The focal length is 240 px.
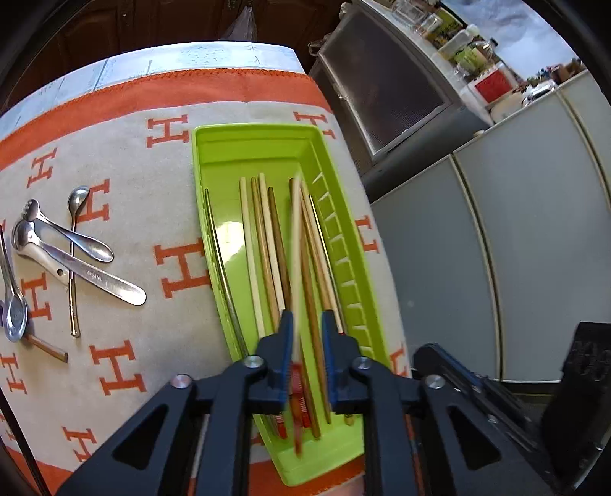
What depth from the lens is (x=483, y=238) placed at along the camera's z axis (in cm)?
39.1

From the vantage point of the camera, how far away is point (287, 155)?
219 millimetres

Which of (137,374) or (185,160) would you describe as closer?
(137,374)

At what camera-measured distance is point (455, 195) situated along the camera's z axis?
0.431 m

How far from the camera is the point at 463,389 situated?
0.096 m

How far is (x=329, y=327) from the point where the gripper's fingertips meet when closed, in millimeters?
27

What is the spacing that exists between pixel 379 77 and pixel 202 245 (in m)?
0.658

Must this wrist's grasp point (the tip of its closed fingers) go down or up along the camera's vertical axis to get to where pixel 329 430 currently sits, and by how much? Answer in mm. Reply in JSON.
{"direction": "down", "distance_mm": 129}

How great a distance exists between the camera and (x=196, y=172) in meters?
0.144

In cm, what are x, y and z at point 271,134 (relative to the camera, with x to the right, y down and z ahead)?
(-2.9, -11.0, 18.7)

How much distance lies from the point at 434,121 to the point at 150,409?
0.609m

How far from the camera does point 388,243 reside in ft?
2.177

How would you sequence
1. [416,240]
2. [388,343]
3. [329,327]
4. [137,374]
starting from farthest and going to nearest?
[416,240]
[388,343]
[137,374]
[329,327]

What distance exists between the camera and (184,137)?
0.624 ft

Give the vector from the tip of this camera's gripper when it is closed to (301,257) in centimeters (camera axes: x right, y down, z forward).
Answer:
(-0.2, -3.5, 7.6)

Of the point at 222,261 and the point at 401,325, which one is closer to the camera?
the point at 222,261

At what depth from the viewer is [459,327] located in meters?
0.462

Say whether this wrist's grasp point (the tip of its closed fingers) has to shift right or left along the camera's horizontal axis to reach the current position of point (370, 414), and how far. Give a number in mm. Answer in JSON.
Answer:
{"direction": "right", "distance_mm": 20}

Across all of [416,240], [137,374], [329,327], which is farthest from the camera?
[416,240]

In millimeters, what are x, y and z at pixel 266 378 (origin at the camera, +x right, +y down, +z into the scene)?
(-14, 43, 77)

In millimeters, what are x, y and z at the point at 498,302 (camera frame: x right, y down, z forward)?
(419, 95, 371)

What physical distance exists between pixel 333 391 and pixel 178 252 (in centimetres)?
15.8

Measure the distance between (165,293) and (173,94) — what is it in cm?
22.4

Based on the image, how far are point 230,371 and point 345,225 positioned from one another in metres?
0.147

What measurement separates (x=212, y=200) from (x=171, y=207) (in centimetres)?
3.7

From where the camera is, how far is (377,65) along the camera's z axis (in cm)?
47.9

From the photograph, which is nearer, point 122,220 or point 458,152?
point 122,220
